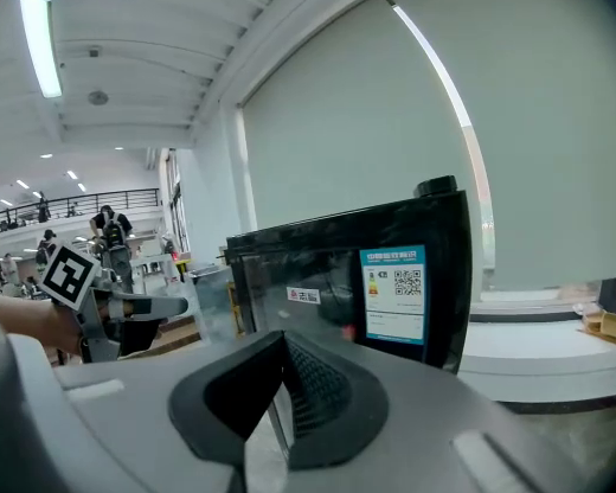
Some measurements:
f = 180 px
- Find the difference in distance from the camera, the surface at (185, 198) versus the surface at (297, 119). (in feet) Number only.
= 5.1
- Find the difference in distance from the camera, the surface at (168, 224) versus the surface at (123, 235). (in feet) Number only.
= 9.7
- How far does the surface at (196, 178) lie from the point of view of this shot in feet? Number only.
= 7.5
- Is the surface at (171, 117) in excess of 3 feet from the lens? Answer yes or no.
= Yes.
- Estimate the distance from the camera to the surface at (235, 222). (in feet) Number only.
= 5.6
